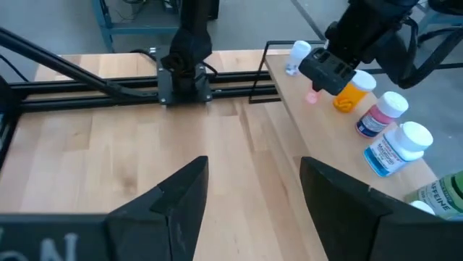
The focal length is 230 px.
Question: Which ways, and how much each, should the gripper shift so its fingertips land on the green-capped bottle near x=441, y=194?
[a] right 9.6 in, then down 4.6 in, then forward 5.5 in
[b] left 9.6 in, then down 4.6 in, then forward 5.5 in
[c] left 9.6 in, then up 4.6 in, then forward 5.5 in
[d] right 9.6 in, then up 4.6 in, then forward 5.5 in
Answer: a

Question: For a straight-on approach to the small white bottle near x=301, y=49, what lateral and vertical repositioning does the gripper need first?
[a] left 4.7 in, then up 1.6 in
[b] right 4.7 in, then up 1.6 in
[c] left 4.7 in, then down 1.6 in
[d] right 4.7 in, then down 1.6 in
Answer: b

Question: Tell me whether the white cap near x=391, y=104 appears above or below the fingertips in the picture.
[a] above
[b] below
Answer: a

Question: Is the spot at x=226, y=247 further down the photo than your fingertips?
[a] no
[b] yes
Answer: b

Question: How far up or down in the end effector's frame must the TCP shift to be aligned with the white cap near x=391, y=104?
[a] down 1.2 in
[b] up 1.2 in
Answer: a

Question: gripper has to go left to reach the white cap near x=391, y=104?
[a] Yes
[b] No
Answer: b

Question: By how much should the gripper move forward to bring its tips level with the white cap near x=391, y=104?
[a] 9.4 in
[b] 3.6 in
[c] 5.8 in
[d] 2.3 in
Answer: a

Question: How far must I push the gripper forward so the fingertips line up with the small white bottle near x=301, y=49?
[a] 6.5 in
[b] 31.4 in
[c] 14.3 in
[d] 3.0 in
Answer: c

